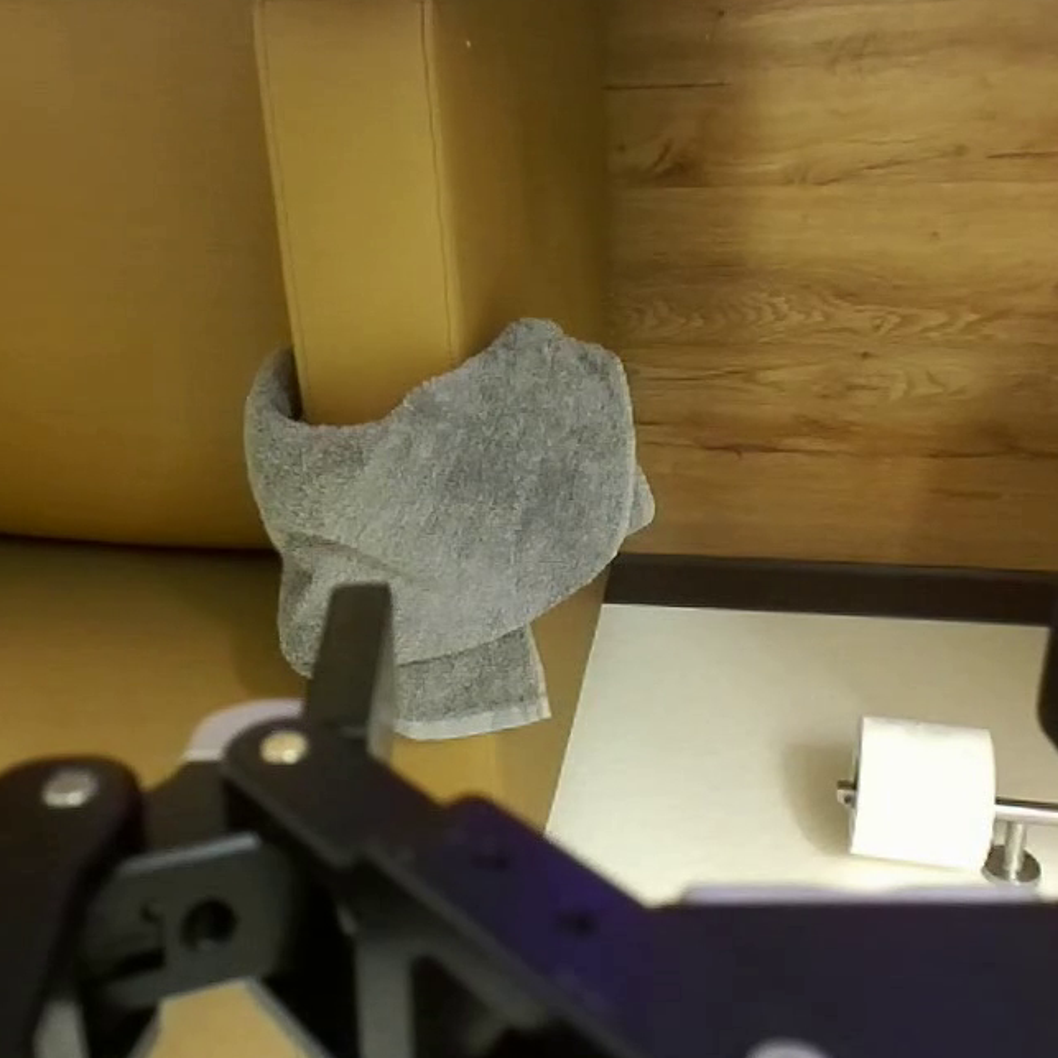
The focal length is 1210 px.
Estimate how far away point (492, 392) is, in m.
0.733
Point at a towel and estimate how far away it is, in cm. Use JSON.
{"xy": [469, 501], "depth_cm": 74.3}
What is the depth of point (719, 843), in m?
1.097
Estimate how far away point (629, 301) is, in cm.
141.4
